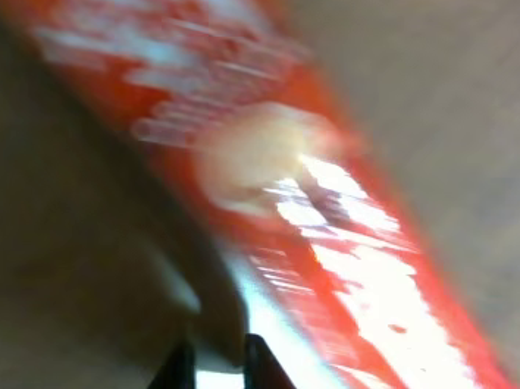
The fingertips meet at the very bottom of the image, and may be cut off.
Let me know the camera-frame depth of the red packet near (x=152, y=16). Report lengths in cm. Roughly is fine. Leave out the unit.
6

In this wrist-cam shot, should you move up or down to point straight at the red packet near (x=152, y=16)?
up

